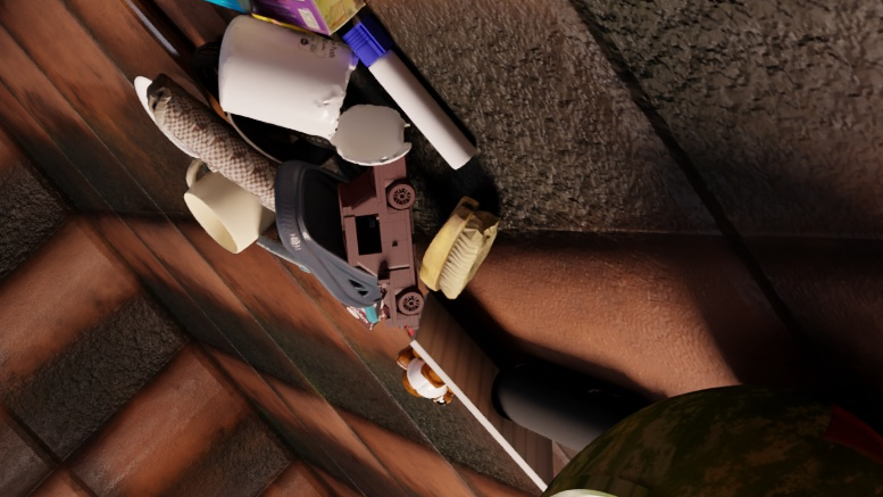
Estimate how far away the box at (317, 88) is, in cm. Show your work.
Edge pixels: (217, 68), (411, 145)
Physical size across the view ≈ 16.5 cm
Size in pixels = sqrt((411 - 217)^2 + (145 - 68)^2) = 209 px
Focal length ≈ 1040 px
Distance from the camera = focal length * physical size / size in pixels = 1040 * 16.5 / 209 = 82.1 cm
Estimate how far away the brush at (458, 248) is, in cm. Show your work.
Edge pixels: (485, 210), (432, 291)
Physical size across the view ≈ 8.4 cm
Size in pixels = sqrt((485 - 432)^2 + (291 - 210)^2) = 97 px
Distance from the camera = focal length * physical size / size in pixels = 1040 * 8.4 / 97 = 90.1 cm
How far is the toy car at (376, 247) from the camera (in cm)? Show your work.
Edge pixels: (403, 158), (410, 335)
Physical size across the view ≈ 15.3 cm
Size in pixels = sqrt((410 - 403)^2 + (335 - 158)^2) = 177 px
Distance from the camera = focal length * physical size / size in pixels = 1040 * 15.3 / 177 = 89.9 cm
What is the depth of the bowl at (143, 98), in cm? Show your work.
Edge pixels: (142, 75), (187, 155)
Physical size across the view ≈ 10.0 cm
Size in pixels = sqrt((187 - 142)^2 + (155 - 75)^2) = 92 px
Distance from the camera = focal length * physical size / size in pixels = 1040 * 10.0 / 92 = 113.0 cm
